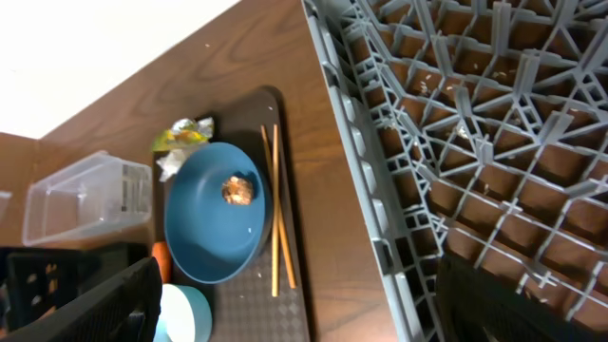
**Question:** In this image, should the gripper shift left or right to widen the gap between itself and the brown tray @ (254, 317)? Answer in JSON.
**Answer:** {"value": "right"}

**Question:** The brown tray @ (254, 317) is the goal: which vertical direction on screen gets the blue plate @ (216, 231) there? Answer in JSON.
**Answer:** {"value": "down"}

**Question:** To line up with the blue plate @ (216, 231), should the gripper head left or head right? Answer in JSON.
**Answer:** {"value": "left"}

